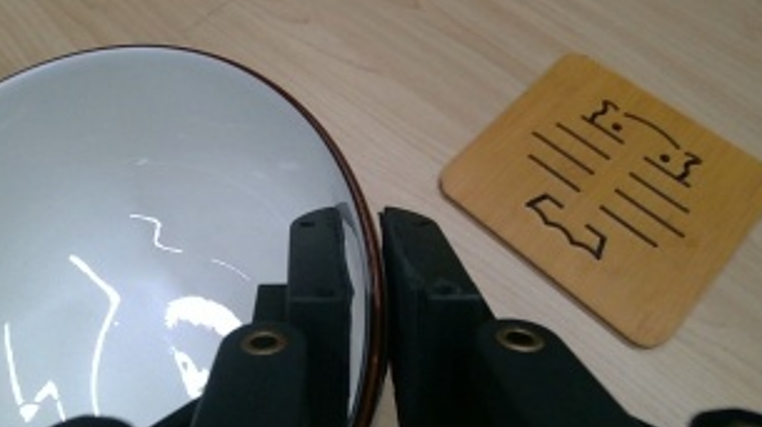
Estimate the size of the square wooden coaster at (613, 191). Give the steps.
Actual size ≈ 13.9 cm
Edge pixels: (507, 110), (719, 269)
Apparent size = √((719 − 507)² + (269 − 110)²) = 265 px
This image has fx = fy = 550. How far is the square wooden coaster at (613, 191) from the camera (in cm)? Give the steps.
Distance from the camera = focal length × actual size ÷ apparent size = 550 × 13.9 ÷ 265 = 28.8 cm
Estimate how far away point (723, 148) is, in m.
0.313
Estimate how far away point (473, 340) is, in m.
0.072
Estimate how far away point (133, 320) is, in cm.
18.5
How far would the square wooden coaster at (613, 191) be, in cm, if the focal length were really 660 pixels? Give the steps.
Distance from the camera = focal length × actual size ÷ apparent size = 660 × 13.9 ÷ 265 = 34.6 cm
